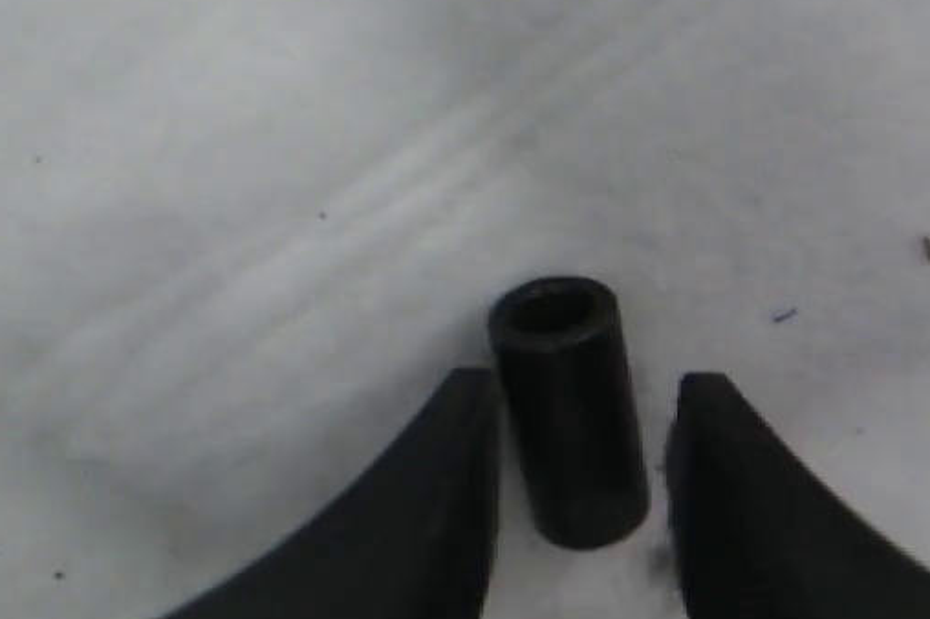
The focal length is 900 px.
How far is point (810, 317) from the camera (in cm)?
14.1
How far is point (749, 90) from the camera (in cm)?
12.7
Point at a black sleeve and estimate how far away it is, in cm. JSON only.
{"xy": [572, 407], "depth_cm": 11.9}
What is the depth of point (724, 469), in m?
0.091
